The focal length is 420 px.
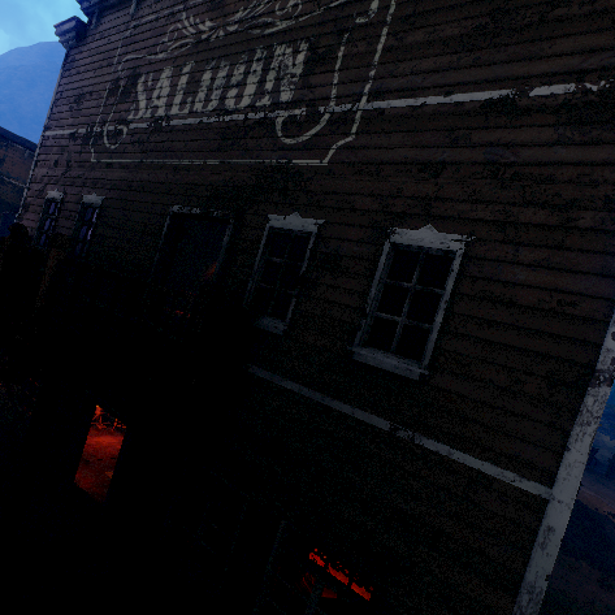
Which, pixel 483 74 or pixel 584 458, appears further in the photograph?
pixel 483 74

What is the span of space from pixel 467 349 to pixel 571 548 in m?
18.2

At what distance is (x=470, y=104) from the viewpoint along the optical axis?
524 centimetres

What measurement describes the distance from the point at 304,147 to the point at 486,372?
4.12 meters

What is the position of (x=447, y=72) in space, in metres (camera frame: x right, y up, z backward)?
(1.72, 2.90, -5.50)

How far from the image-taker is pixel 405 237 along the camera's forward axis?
527 cm

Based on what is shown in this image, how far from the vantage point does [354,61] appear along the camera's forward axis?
20.7 feet

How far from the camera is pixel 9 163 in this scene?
22.9 m

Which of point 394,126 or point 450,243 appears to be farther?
point 394,126

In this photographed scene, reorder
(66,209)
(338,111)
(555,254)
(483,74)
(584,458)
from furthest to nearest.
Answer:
(66,209), (338,111), (483,74), (555,254), (584,458)

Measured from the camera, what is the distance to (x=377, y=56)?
20.0 feet

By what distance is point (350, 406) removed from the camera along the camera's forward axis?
5189 millimetres

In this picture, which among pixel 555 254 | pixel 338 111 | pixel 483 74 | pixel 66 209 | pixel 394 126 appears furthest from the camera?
pixel 66 209

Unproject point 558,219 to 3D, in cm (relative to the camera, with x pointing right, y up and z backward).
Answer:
(251, 87, -449)

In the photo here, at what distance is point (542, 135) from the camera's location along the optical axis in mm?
4746

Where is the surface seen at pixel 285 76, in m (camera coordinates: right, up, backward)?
(-0.39, 3.75, -6.98)

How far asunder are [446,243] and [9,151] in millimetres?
26943

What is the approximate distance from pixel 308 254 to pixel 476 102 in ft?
8.75

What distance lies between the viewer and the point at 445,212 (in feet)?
16.7

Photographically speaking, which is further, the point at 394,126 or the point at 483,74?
the point at 394,126

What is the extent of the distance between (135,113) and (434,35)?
21.7ft

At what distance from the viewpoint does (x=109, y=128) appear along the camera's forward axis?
9748 millimetres

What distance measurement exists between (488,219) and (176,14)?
27.7 ft
